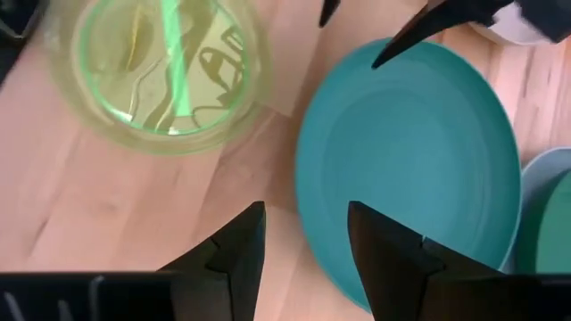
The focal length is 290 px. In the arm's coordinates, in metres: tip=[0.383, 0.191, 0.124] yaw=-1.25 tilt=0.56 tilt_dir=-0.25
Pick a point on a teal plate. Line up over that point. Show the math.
Teal plate: at (407, 148)
Where the gripper would land: (243, 200)
Offset right in the picture: about 0.167 m
Offset up in the picture: about 0.052 m
Picture right, in the arm's axes = (cos(yaw), sin(yaw)) = (cos(-1.25), sin(-1.25)) = (0.315, -0.949)
Picture up, in the arm's axes = (-sin(yaw), cos(yaw)) = (0.949, 0.315)
Move = offset right * picture right + offset up * picture up = 0.167 * (0.315, -0.949) + 0.052 * (0.949, 0.315) = (0.102, -0.142) m
New position = tip + move = (0.383, 0.191) + (0.102, -0.142) = (0.485, 0.049) m
Distance to move = sqrt(0.102^2 + (-0.142)^2) = 0.175 m
Already lined up (within 0.02 m)? 0.175 >= 0.02, so no
